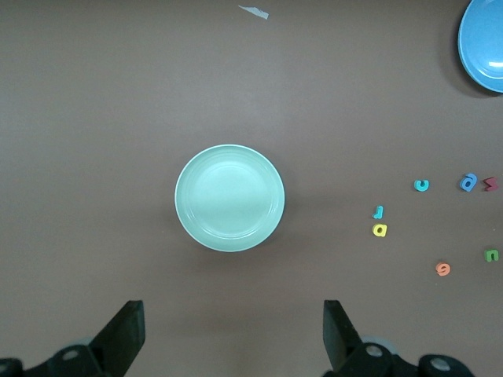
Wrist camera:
depth reading for the green plate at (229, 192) ... 569 millimeters.
the green plate horizontal side vs hand ... Left.
Image up/down needed from the tool axis for the green plate ... Up.
